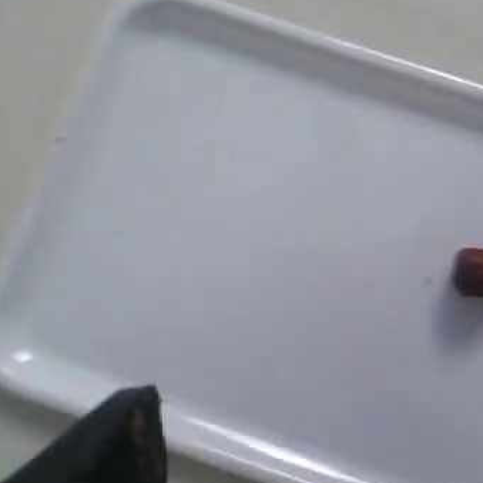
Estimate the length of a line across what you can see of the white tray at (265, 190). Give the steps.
Actual size ≈ 19.7 cm
Opposite edges: (236, 470), (382, 55)
Apparent size = √((382 − 236)² + (470 − 55)²) = 440 px
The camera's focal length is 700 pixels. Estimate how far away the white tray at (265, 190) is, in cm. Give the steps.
Depth = focal length × actual size ÷ apparent size = 700 × 19.7 ÷ 440 = 31.3 cm
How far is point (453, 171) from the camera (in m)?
0.322
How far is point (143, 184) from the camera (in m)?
0.327
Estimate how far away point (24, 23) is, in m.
0.341
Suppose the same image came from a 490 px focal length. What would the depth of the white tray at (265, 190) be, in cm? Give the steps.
Depth = focal length × actual size ÷ apparent size = 490 × 19.7 ÷ 440 = 21.9 cm
